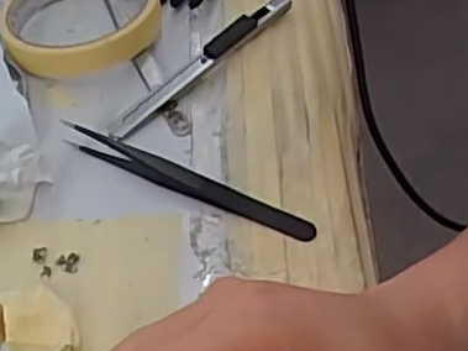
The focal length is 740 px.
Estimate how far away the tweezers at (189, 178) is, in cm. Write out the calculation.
Opposite edges: (66, 126), (316, 233)
Real size parallel to the image plane ≈ 12.6 cm
Apparent size = √((316 - 66)² + (233 - 126)²) = 272 px
Depth = focal length × real size / apparent size = 740 × 12.6 / 272 = 34.3 cm
